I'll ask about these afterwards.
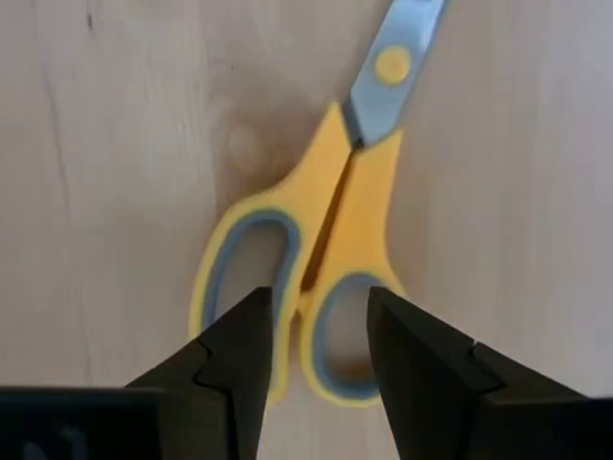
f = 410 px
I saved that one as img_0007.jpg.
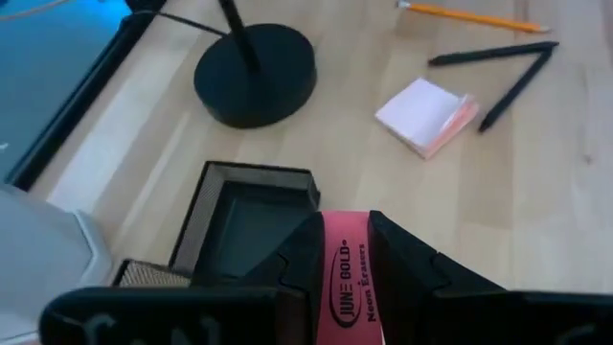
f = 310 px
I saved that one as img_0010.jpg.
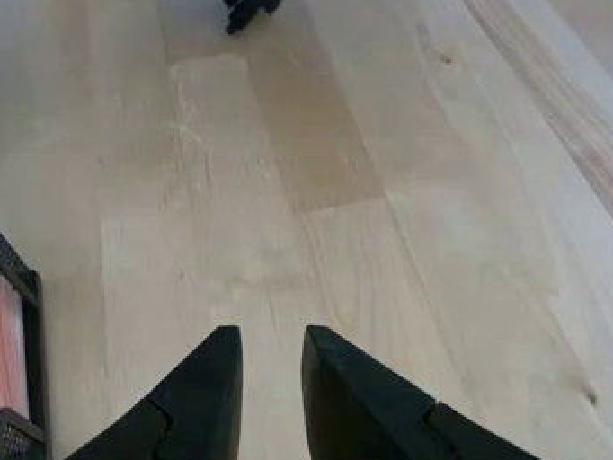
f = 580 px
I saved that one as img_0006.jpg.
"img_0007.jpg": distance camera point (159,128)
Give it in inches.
4.9
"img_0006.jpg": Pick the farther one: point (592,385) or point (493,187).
point (493,187)
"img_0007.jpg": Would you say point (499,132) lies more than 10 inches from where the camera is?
no
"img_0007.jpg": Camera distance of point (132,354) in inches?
5.3
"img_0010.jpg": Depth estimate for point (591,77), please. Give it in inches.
13.0
